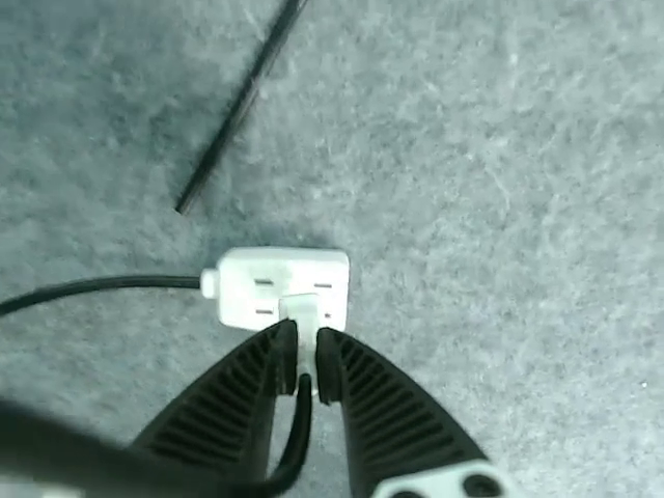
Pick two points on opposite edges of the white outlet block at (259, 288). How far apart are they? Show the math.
Real size ≈ 5.6 cm
Opposite edges: (201, 288), (348, 288)
Apparent size = 348 − 201 = 147 px
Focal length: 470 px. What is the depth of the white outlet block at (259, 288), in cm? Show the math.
Depth = focal length × real size / apparent size = 470 × 5.6 / 147 = 17.9 cm
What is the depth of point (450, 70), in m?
0.165
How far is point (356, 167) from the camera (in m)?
0.175
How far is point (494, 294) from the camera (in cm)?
19.0
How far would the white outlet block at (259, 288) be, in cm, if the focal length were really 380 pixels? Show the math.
Depth = focal length × real size / apparent size = 380 × 5.6 / 147 = 14.5 cm
